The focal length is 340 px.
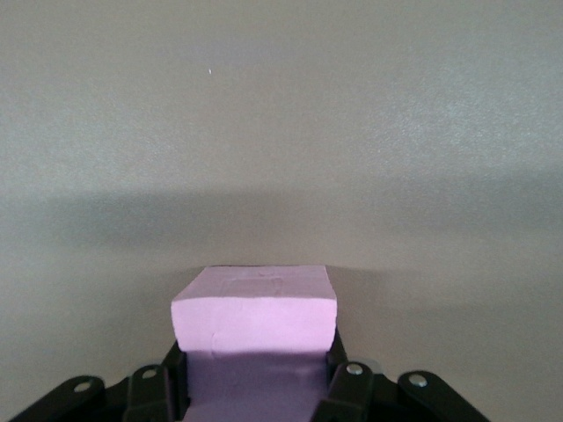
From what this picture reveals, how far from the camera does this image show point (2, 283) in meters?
0.195

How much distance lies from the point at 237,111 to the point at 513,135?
0.450 feet

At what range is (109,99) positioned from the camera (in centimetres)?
17.8

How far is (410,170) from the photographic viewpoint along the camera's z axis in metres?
0.171

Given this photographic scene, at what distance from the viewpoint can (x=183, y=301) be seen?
0.115 meters

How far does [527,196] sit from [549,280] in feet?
0.149

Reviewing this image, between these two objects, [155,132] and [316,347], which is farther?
[155,132]

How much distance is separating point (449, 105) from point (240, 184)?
112 mm

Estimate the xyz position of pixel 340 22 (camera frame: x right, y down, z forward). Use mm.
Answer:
(28, -93, 165)

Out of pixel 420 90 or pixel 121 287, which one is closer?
pixel 420 90

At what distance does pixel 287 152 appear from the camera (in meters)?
0.175

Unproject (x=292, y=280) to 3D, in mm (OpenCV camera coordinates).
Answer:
(4, 28, 142)

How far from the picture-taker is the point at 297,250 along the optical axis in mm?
180

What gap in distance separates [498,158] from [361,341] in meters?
0.117

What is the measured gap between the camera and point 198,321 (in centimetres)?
11.7

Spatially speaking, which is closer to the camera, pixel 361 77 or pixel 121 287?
pixel 361 77

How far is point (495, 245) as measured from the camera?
172mm

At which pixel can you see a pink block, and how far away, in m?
[254, 308], 0.116 m
